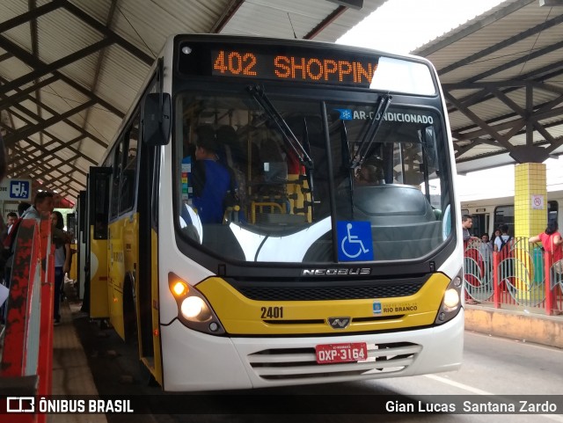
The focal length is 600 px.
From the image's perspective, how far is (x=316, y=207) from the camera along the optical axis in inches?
174

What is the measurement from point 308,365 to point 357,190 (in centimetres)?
135

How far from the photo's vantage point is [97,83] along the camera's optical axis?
20.2 meters

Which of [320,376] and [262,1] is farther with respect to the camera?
[262,1]

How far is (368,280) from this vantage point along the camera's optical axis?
14.4ft

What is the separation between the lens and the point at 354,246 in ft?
14.4

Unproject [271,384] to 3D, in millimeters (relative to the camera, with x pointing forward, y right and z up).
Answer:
(4078, -69, -1181)

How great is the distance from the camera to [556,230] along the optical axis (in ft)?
31.3

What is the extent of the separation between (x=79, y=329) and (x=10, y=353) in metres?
7.33

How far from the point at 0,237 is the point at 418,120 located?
11.6 ft

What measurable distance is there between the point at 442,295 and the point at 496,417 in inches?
42.9

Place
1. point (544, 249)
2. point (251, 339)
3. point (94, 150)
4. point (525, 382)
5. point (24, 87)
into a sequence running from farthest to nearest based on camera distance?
1. point (94, 150)
2. point (24, 87)
3. point (544, 249)
4. point (525, 382)
5. point (251, 339)

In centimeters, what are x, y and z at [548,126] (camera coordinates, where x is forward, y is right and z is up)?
(1767, 788, 252)

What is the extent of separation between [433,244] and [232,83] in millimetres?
1982

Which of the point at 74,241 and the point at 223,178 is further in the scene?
the point at 74,241

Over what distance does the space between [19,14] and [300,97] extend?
14.0m

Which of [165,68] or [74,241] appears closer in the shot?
[165,68]

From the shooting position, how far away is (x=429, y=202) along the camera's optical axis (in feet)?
15.9

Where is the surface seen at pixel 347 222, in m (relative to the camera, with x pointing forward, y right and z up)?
(4.42, 0.48, -0.08)

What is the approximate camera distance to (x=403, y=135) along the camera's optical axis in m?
4.86

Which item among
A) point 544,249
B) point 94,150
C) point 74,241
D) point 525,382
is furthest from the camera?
point 94,150

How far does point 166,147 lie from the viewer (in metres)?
4.33

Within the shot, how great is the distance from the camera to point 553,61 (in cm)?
1259
